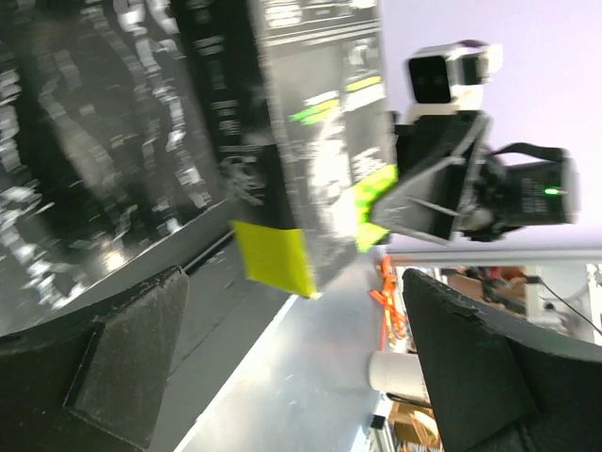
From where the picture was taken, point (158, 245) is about 12.6 inches away.
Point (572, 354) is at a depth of 2.6 inches.
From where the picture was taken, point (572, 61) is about 22.6 inches away.
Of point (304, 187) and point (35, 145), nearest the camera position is point (304, 187).
